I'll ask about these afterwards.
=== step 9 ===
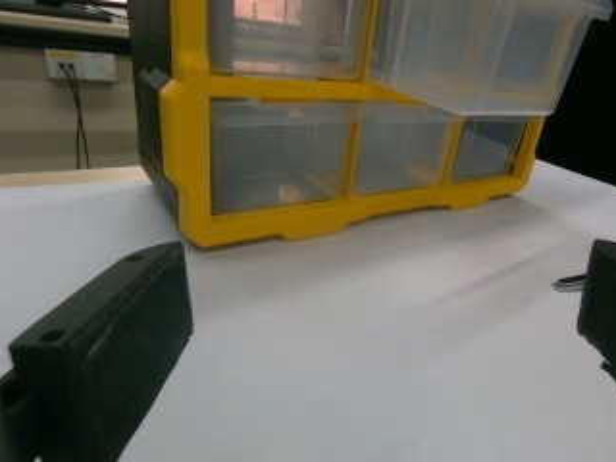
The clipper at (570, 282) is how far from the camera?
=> ~0.313 m.
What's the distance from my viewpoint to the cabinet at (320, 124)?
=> ~0.309 m.
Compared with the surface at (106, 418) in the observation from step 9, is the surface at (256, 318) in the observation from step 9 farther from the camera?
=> Yes.
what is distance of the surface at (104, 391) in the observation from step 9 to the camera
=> ~0.066 m.
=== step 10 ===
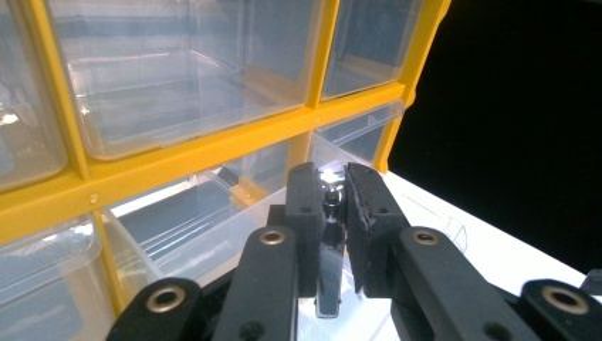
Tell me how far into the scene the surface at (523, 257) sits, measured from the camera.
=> ~0.431 m.
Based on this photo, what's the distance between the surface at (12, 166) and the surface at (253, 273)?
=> ~0.084 m.
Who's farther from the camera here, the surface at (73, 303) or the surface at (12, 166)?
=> The surface at (73, 303).
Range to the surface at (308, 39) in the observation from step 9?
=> ~0.279 m.
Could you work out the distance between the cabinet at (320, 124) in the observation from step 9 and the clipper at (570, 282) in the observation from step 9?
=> ~0.231 m.
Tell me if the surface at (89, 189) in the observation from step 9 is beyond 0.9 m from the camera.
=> No.
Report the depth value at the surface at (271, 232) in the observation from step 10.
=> ~0.074 m.
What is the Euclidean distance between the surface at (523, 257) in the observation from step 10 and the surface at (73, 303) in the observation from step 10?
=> ~0.513 m.
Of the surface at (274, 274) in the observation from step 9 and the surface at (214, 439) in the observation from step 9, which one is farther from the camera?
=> The surface at (274, 274) in the observation from step 9.
